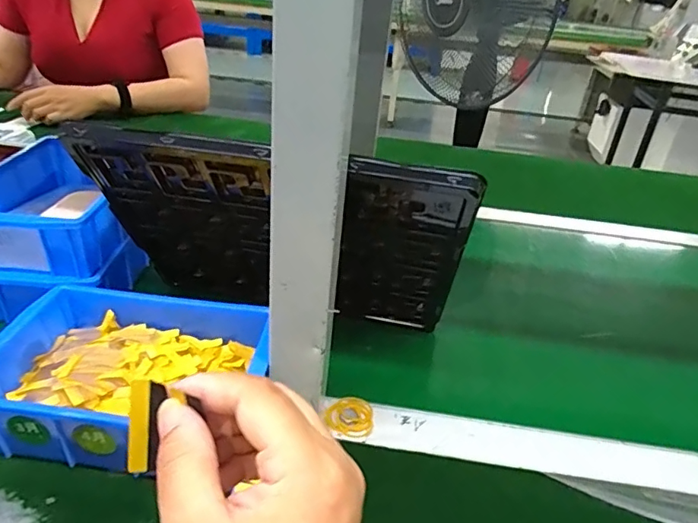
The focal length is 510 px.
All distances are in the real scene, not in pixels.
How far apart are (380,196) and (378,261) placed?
3.90 inches

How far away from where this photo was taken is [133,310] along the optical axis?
43.7 cm

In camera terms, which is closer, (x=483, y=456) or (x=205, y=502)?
(x=205, y=502)

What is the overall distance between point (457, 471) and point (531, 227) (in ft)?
1.507

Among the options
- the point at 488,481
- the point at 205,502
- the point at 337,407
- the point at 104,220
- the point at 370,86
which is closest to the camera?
the point at 205,502

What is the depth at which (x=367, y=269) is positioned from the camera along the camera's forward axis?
46.7 cm

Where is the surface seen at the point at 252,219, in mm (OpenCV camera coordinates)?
(-80, -35, 421)

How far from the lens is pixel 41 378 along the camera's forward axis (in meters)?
0.385

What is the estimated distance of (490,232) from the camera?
27.82 inches

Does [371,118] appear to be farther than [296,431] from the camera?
Yes

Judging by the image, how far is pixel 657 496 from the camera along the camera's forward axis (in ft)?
1.247

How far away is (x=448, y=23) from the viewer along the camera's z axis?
40.66 inches

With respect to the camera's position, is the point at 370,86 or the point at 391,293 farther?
the point at 370,86

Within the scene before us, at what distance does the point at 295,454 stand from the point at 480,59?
1.208 metres

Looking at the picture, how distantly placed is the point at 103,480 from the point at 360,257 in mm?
257

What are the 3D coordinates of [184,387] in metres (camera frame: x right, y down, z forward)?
(-0.063, 0.048, 0.194)

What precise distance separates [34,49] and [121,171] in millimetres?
1010

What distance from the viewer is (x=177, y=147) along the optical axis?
13.56 inches

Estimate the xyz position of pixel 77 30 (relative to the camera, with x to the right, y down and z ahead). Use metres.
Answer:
(-0.579, -0.493, 1.091)

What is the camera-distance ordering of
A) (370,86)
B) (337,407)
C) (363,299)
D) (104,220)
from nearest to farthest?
(337,407) → (104,220) → (363,299) → (370,86)

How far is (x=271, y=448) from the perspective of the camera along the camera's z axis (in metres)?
0.170

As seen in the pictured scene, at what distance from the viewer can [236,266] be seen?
49.2cm

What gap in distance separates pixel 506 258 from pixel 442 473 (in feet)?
1.156
